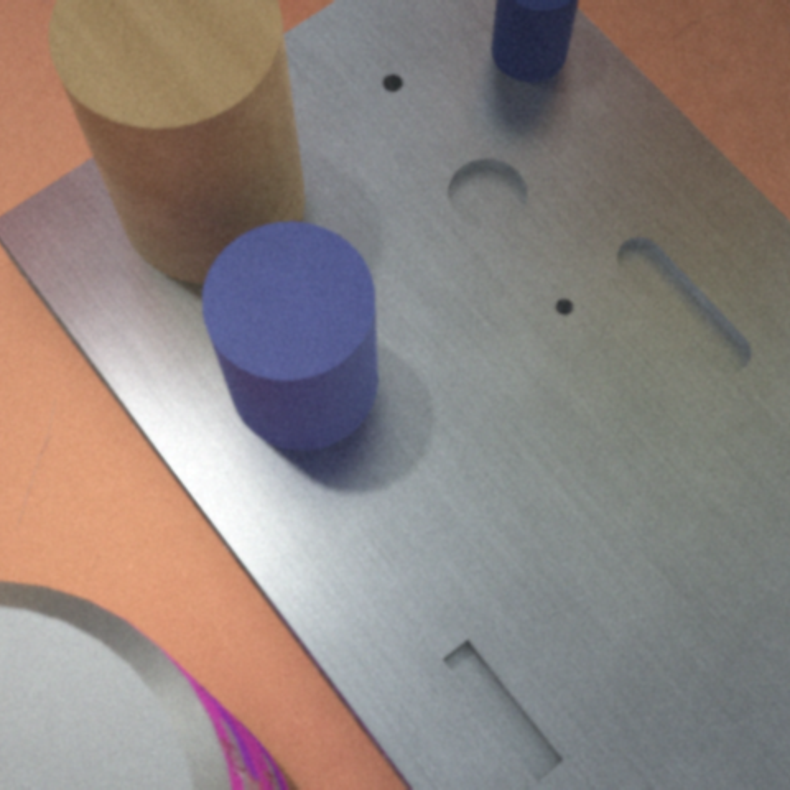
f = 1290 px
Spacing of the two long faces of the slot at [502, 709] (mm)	7
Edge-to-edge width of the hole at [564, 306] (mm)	4
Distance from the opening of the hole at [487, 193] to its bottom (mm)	4
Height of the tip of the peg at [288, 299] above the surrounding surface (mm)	43
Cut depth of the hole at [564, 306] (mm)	7
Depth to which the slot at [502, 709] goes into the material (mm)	6
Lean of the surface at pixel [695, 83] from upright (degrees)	90
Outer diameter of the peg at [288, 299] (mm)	33
